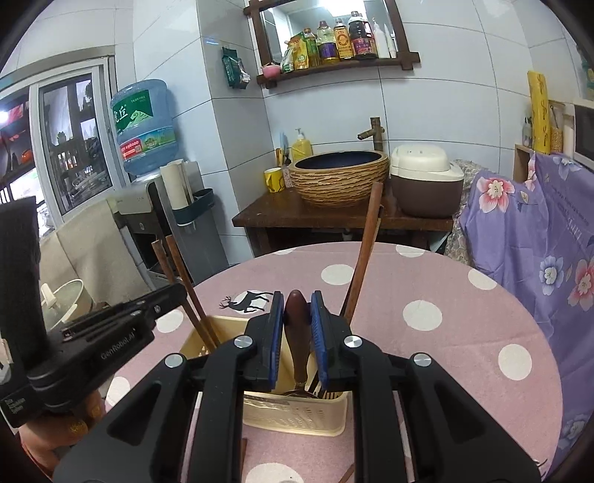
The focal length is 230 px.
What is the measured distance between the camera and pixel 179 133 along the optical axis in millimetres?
838

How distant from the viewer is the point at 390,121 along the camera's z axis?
88.2 centimetres

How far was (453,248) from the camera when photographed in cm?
58.7

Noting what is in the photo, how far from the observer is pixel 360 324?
345 millimetres

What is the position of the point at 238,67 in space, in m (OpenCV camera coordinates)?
(-0.248, -0.728, 0.738)

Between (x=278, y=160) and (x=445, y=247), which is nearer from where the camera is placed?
(x=445, y=247)

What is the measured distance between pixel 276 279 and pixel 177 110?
85.1 cm

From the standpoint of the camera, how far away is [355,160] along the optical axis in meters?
0.94

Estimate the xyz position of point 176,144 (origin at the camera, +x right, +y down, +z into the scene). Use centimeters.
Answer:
(-50.9, -40.3, 80.7)

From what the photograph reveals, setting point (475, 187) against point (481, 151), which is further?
point (481, 151)

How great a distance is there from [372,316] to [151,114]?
963 mm

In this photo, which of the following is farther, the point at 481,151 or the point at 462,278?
the point at 481,151

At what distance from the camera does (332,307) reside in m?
0.39

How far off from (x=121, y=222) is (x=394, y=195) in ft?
3.73

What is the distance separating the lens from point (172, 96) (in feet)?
2.45

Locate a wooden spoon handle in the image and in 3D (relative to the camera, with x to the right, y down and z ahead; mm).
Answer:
(296, 308), at (0, 36, 117)

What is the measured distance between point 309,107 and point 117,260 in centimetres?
117.8

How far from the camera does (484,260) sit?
0.49 metres
